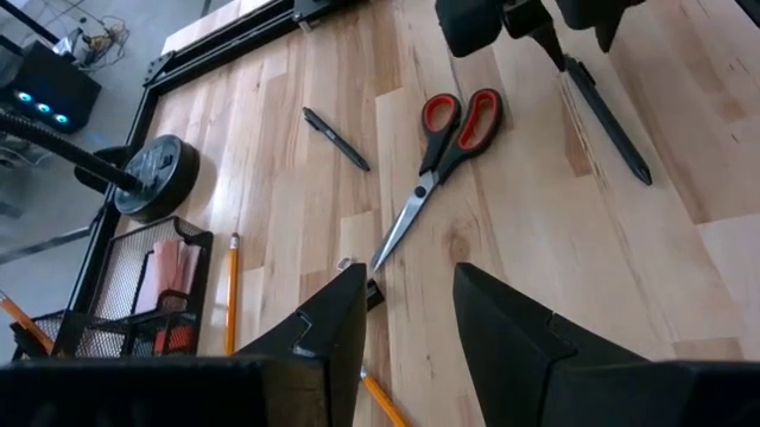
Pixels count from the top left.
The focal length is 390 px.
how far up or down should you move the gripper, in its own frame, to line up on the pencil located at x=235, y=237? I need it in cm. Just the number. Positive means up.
-11
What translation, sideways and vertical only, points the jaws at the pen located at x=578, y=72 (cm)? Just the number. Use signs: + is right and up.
(16, 6)
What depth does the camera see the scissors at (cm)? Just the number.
35
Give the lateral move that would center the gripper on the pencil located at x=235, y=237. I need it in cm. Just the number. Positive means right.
-17
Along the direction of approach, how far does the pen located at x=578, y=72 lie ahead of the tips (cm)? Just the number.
26
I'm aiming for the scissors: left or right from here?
right
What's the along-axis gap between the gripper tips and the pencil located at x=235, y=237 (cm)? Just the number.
29
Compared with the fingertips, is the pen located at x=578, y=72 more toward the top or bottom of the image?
top
